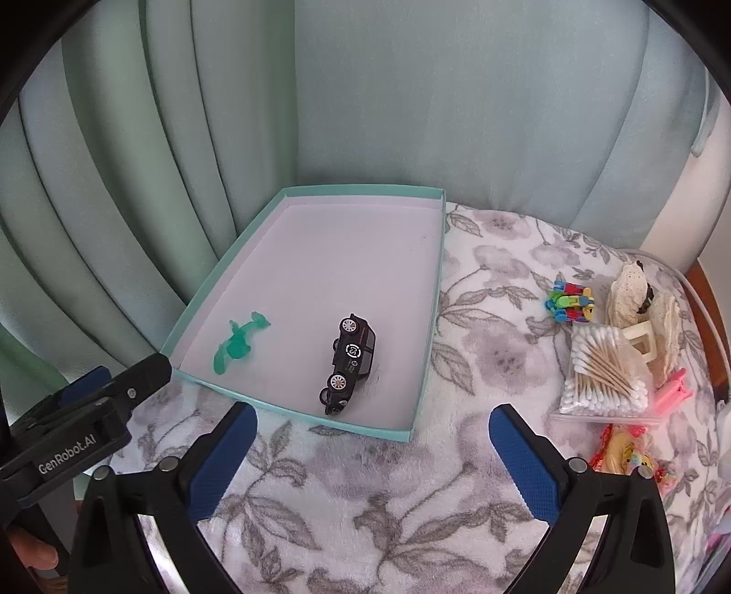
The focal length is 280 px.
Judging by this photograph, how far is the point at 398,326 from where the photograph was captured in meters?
0.24

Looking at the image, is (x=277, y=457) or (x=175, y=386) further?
(x=175, y=386)

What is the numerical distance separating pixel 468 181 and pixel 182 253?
0.36 meters

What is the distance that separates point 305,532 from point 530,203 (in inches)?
16.49

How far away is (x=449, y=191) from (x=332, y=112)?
0.610ft

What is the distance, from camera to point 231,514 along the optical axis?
0.15m

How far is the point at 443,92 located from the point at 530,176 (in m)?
0.14

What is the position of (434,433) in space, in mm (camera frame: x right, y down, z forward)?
(45, 78, 182)

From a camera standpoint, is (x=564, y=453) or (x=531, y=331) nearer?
(x=564, y=453)

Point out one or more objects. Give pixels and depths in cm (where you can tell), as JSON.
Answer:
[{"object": "flat teal cardboard tray", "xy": [427, 315]}, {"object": "flowery blanket", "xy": [494, 329], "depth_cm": 22.8}, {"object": "little black toy car", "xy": [350, 364], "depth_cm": 18.7}, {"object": "cotton buds", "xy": [603, 382], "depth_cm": 15.0}]

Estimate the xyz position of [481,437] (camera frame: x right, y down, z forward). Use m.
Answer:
(0.079, 0.081, 0.176)

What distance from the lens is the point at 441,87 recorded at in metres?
0.22

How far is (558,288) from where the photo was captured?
0.706 feet

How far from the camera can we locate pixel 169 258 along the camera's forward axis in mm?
247

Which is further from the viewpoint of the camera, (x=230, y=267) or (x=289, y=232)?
(x=289, y=232)

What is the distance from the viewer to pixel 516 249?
28.7 centimetres

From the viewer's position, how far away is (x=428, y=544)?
135mm

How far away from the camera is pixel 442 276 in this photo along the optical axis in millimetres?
272
